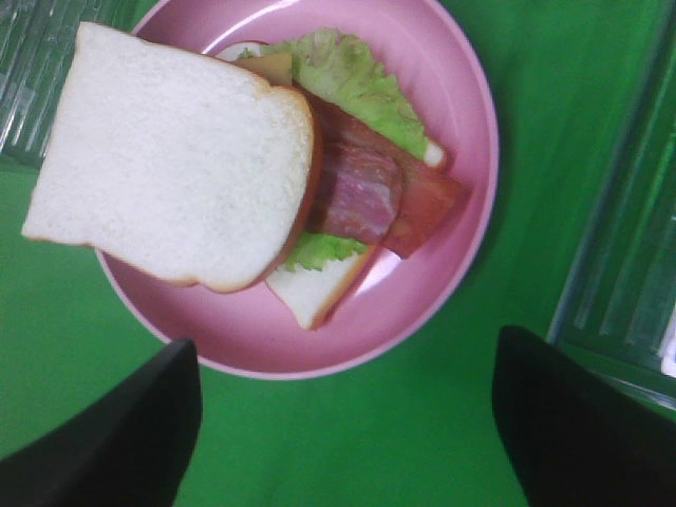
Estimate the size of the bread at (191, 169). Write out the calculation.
Actual size ≈ 12.9 cm
Edge pixels: (52, 129), (310, 204)
Size in the image = sqrt((310 - 52)^2 + (204 - 129)^2) = 269 px
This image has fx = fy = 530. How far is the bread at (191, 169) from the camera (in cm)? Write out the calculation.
Distance = focal length * actual size / size in the image = 530 * 12.9 / 269 = 25.4 cm
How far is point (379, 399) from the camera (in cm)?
26.5
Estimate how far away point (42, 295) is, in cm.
31.5
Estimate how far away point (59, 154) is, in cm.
25.0
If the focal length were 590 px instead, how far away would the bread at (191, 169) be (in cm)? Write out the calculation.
Distance = focal length * actual size / size in the image = 590 * 12.9 / 269 = 28.3 cm
